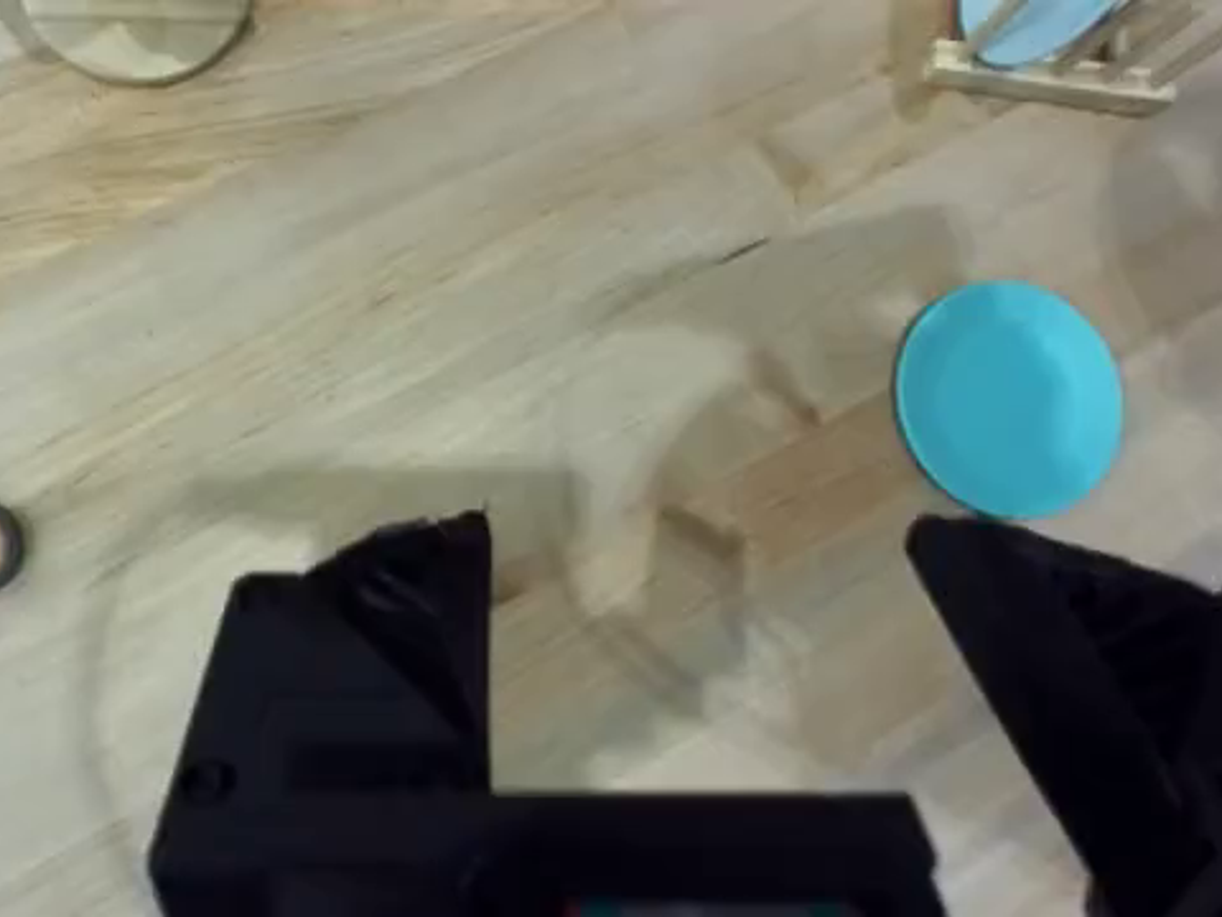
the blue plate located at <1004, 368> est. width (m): 0.115
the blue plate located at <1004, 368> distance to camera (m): 0.446
